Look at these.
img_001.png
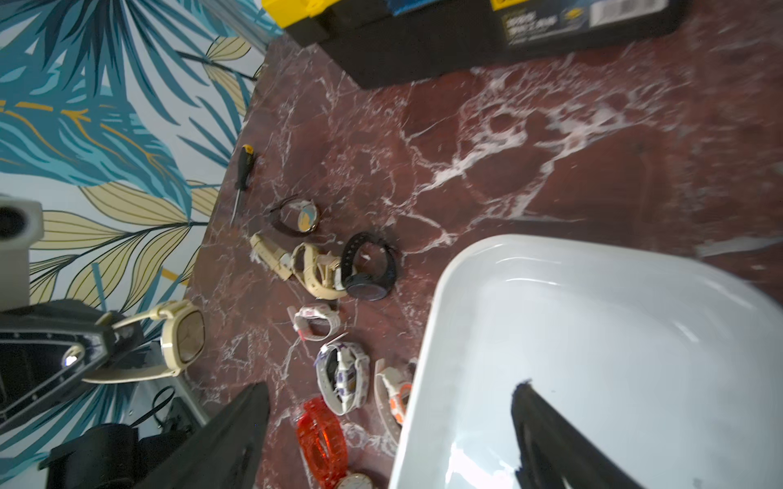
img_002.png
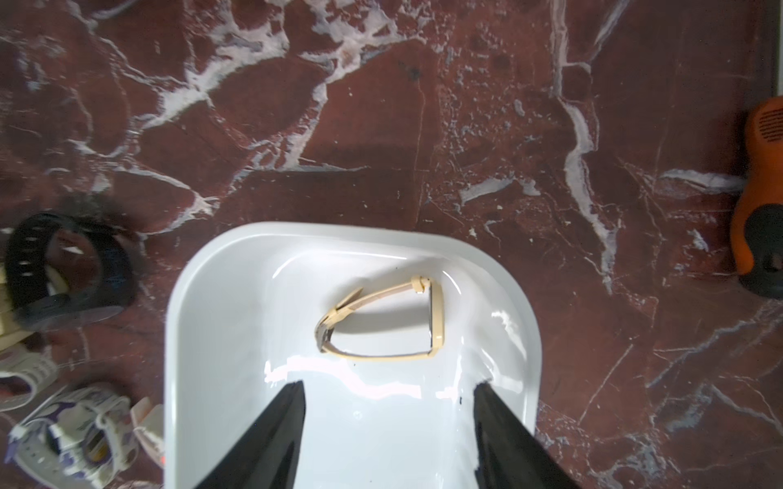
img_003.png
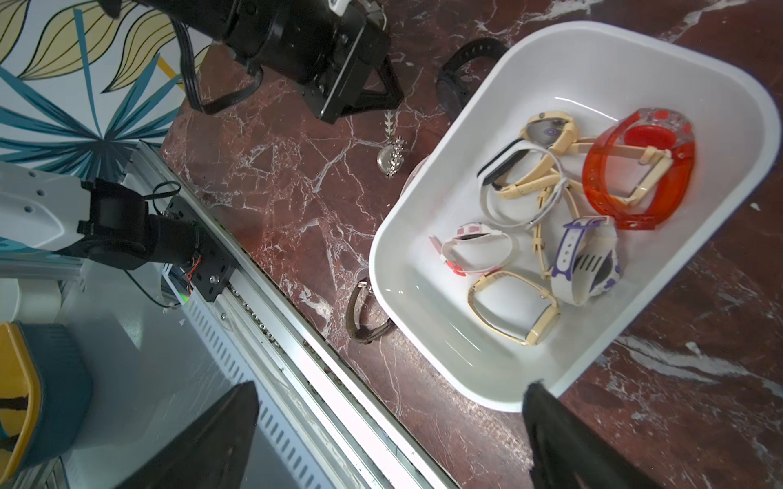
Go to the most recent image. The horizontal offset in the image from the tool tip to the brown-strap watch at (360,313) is 0.029 m to the left.
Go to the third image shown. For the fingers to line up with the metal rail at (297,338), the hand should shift 0.108 m to the left.
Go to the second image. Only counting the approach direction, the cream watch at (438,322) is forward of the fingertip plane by 0.051 m.
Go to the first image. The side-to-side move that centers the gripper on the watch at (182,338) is 0.126 m to the left.
